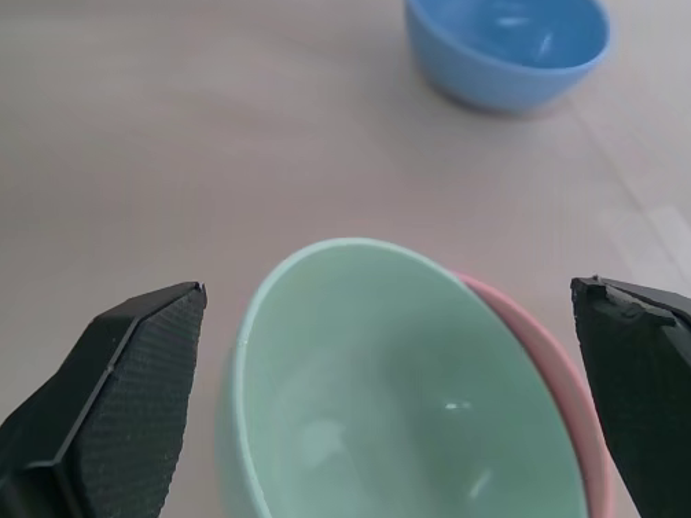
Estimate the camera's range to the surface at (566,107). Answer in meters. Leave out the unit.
0.368
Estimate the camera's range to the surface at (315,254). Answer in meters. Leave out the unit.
0.187
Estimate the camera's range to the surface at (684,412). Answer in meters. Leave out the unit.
0.068
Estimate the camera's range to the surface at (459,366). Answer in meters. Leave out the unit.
0.218
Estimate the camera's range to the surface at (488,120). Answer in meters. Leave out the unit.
0.348
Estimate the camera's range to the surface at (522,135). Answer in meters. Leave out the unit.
0.348
